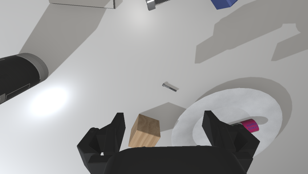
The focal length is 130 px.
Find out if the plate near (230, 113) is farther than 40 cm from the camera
No.
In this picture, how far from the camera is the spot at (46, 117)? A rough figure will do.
I'd estimate 22 cm.
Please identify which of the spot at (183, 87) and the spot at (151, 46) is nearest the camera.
I'd say the spot at (151, 46).
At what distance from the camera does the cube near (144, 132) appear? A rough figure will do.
Its depth is about 19 cm.
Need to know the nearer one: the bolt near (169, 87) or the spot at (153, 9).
The spot at (153, 9).
